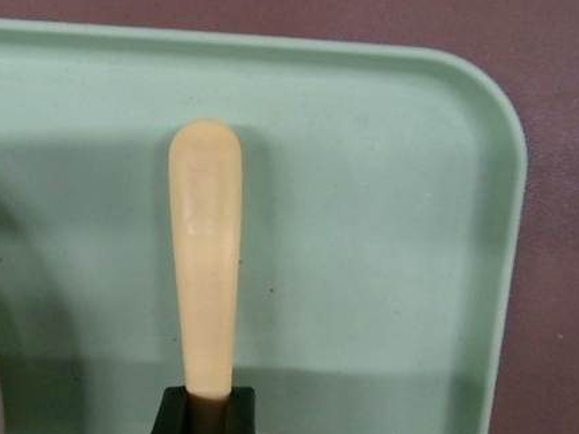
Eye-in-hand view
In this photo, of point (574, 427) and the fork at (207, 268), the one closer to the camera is the fork at (207, 268).
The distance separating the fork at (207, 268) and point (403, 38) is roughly 9.4 centimeters.
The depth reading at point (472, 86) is 16.1 centimeters.
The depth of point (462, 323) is 17.2 centimeters.
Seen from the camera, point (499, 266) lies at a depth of 16.6 centimeters.
